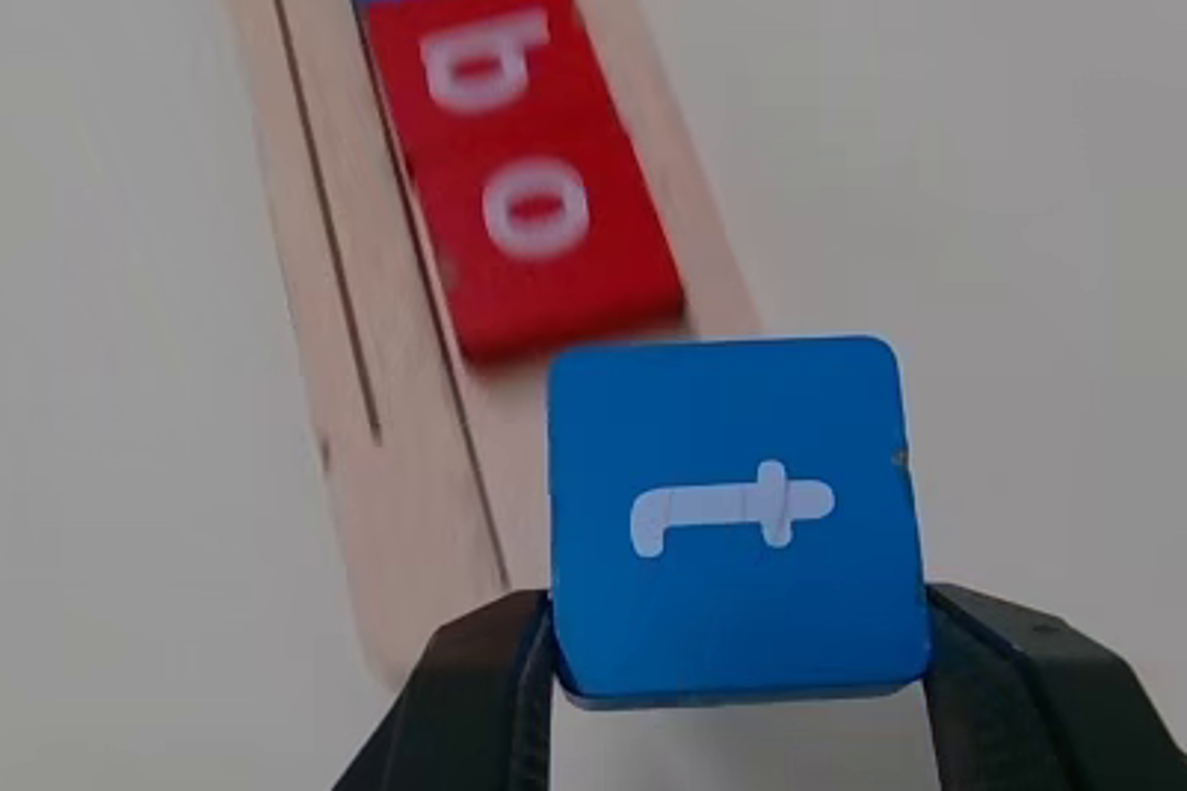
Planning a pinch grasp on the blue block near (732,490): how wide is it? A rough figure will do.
0.03 m
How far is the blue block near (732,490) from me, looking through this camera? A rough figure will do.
0.10 m
